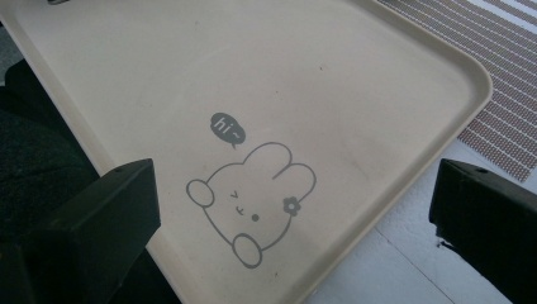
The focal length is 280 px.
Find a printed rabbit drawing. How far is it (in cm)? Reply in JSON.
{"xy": [253, 203], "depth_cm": 17.4}
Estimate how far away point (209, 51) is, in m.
0.237
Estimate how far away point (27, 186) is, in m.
0.177
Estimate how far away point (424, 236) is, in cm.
16.6
